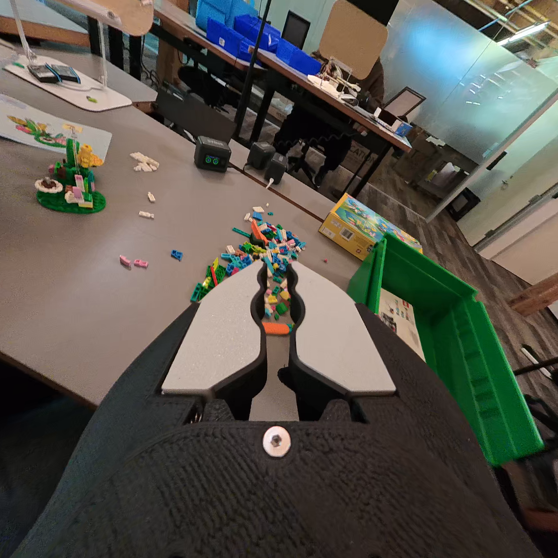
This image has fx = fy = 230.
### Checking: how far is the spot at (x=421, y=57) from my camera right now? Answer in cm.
276 centimeters, roughly.

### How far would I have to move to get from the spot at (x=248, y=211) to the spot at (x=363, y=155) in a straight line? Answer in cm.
Close to 373 centimeters.

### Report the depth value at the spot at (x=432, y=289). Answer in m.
The spot at (x=432, y=289) sits about 0.48 meters away.

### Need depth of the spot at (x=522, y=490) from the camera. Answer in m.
The spot at (x=522, y=490) sits about 1.23 meters away.

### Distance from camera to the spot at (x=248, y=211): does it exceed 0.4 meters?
Yes.

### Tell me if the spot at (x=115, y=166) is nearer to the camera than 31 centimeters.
No.

